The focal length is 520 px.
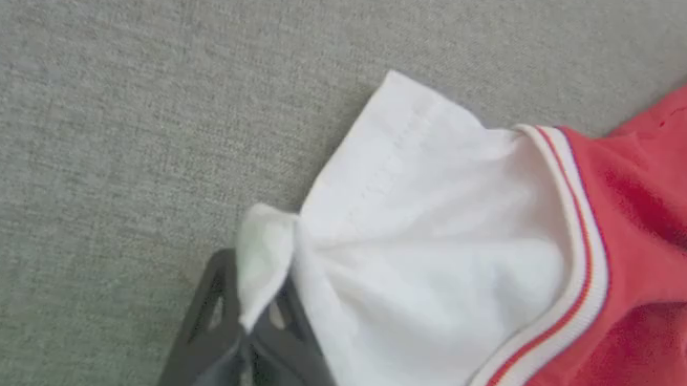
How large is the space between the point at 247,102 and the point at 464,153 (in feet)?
0.235

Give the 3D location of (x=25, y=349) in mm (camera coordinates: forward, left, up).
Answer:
(99, 68, -34)

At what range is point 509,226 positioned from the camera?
172 millimetres

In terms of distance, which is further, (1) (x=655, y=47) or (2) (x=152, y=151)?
(1) (x=655, y=47)

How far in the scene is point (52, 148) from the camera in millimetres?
112

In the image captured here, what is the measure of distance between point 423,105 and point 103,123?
9.8cm

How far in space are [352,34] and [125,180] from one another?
0.090 meters

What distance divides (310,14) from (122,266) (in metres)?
0.098

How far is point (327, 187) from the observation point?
147mm

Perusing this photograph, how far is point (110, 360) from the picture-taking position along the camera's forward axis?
4.25 inches

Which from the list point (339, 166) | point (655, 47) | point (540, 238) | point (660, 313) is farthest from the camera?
point (655, 47)

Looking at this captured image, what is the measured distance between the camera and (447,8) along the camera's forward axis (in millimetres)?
201

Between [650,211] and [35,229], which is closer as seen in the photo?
[35,229]

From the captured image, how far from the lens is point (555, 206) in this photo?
0.178m

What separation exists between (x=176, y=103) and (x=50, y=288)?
5.8 cm

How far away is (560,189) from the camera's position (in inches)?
7.08

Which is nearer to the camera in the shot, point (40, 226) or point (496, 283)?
point (40, 226)

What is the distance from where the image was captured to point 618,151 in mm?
216

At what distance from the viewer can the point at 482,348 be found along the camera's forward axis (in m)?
0.158

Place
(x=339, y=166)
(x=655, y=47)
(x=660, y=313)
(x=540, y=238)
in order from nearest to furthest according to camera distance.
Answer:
(x=339, y=166) → (x=540, y=238) → (x=660, y=313) → (x=655, y=47)

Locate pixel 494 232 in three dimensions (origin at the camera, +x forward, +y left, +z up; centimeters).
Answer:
(16.9, -4.4, -1.2)

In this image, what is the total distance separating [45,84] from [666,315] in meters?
0.214

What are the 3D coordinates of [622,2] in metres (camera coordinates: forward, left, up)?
(0.274, -0.126, 0.088)
